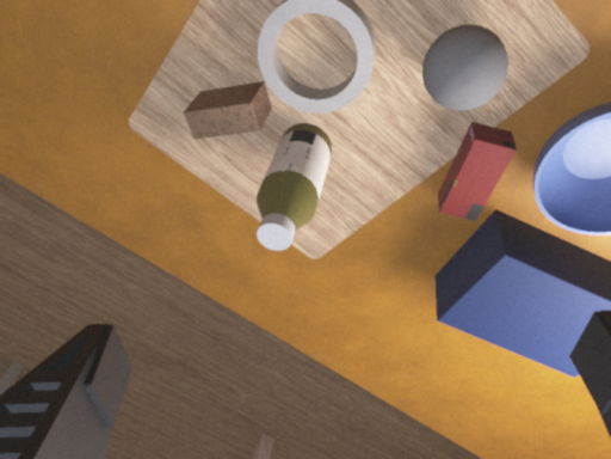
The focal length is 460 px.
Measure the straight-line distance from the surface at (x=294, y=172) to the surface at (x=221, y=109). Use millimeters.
93 millimetres

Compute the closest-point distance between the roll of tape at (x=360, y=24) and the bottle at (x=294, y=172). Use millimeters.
25 millimetres

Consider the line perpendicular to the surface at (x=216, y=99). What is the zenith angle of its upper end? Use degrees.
90 degrees

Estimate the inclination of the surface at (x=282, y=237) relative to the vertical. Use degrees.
89 degrees

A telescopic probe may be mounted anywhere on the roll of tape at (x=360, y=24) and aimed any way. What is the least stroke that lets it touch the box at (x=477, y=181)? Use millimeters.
108 millimetres

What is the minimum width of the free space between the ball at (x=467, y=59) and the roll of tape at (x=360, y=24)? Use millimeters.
42 millimetres

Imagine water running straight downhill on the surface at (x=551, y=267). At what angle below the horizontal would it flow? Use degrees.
90 degrees

